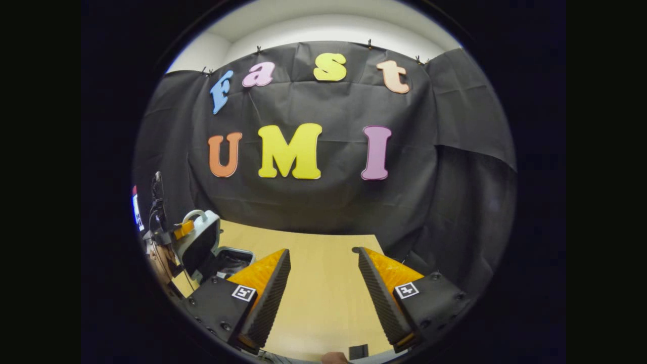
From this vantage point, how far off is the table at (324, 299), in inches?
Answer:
16.8
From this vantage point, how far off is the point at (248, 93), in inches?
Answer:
29.6
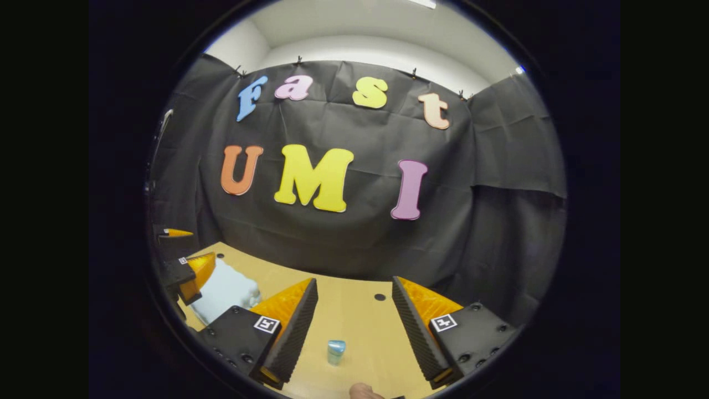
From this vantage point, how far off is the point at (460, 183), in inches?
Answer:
33.7
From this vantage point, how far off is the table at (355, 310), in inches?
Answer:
20.9
